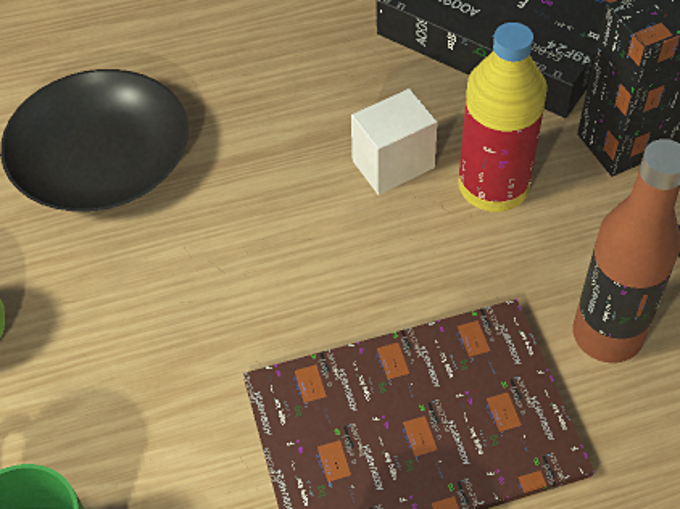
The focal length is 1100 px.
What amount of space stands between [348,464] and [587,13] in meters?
0.507

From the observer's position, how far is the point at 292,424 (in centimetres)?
86.5

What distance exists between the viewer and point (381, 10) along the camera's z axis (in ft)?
3.565

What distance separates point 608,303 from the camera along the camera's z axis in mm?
832

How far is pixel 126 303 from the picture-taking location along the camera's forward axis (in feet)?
3.103

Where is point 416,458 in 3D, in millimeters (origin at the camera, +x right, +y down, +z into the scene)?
(59, 156, 845)

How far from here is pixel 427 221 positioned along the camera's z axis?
0.984 m

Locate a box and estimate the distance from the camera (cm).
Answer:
(393,140), 95.2 cm

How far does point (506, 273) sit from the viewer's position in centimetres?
95.1

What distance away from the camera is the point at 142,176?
3.335ft

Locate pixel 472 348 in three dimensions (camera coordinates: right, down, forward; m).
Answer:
(0.109, 0.077, 0.897)

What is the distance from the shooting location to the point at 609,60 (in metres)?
0.927

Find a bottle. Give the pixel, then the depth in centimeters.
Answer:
(501,123), 88.8 centimeters
